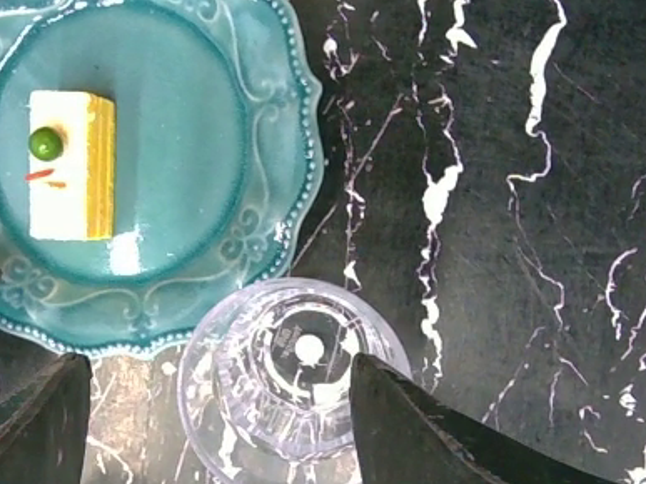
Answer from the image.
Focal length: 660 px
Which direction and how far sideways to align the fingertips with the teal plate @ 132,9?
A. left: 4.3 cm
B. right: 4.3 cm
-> A
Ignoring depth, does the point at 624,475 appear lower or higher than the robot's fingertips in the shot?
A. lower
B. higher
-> A
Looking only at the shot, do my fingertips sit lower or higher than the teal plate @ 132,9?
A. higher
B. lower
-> B
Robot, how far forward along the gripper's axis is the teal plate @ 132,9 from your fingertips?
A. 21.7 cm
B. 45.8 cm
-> A
